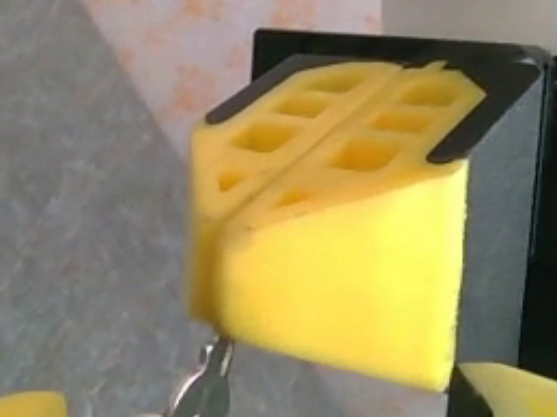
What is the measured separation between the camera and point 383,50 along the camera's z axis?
175 millimetres

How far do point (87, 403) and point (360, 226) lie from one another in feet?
1.402

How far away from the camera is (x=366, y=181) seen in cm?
12.1

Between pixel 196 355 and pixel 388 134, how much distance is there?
52.9 cm

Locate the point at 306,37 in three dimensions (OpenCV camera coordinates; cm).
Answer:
(0.6, -3.9, 18.9)

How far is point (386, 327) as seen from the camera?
0.397 feet

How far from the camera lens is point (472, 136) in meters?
0.128

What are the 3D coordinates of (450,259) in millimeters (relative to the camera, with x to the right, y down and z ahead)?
(24, 7, 122)

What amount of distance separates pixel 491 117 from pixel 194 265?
52mm

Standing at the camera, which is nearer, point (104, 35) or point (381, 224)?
point (381, 224)

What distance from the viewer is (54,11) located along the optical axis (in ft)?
2.463

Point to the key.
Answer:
(196, 390)

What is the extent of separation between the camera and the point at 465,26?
0.605ft

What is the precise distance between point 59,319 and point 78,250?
6.8 cm

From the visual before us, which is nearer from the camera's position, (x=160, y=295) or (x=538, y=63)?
(x=538, y=63)

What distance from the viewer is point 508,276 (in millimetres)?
145

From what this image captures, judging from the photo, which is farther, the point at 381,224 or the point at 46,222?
the point at 46,222

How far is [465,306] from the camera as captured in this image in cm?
12.8
